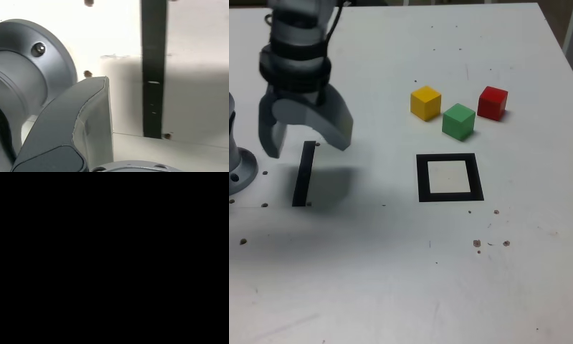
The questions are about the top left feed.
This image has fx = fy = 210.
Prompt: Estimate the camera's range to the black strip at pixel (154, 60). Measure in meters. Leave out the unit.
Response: 0.178

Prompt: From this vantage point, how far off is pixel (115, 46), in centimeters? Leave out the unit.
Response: 18.1

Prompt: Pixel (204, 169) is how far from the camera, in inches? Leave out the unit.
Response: 9.0

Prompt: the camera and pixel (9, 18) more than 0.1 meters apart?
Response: Yes.

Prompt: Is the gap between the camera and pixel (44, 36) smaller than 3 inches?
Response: No.

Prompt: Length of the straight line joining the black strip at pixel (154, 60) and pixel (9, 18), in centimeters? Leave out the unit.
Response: 13.8

